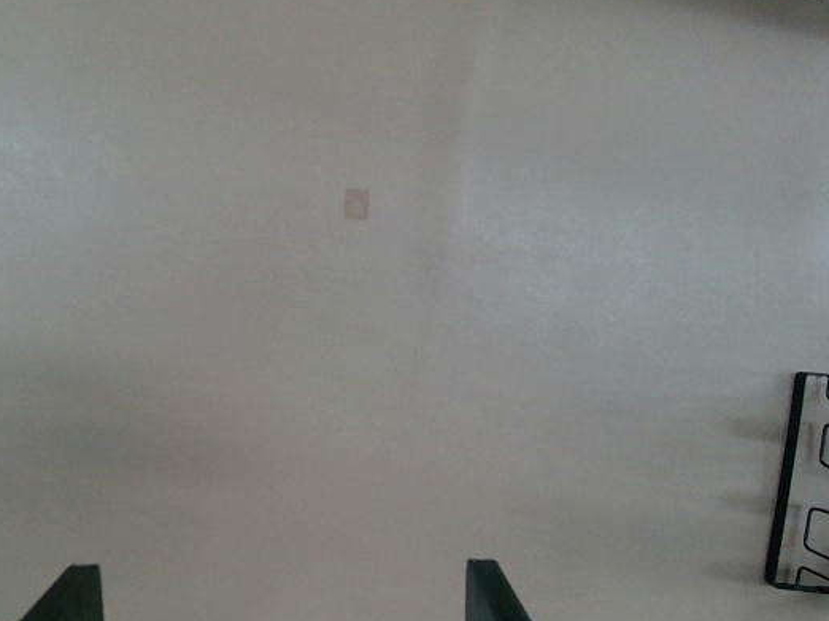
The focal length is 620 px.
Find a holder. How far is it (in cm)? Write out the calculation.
Pixel: (799, 486)
Endpoints: (796, 374), (796, 590)
Size in pixels = 590 - 374 = 216 px
Physical size ≈ 22.7 cm
Depth = focal length * physical size / size in pixels = 620 * 22.7 / 216 = 65.2 cm
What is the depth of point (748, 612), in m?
0.643
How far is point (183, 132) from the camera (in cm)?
60.3
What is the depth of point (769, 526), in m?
0.636
